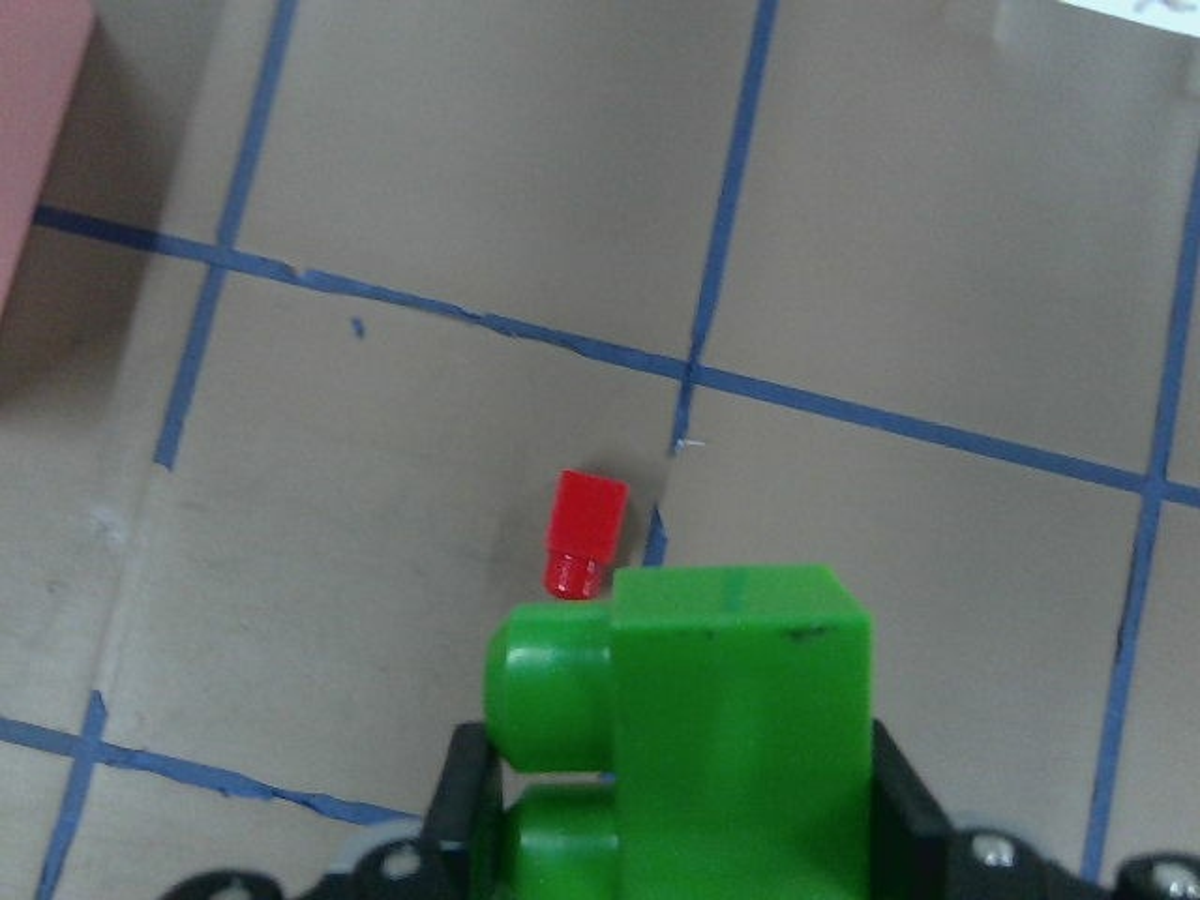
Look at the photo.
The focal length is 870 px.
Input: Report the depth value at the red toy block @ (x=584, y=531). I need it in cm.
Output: about 39.1 centimeters
